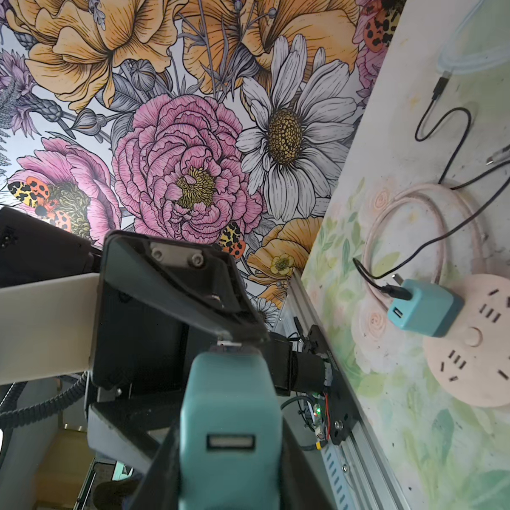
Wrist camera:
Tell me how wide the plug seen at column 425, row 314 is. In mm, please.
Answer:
47 millimetres
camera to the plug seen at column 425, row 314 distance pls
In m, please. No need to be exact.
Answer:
0.25 metres
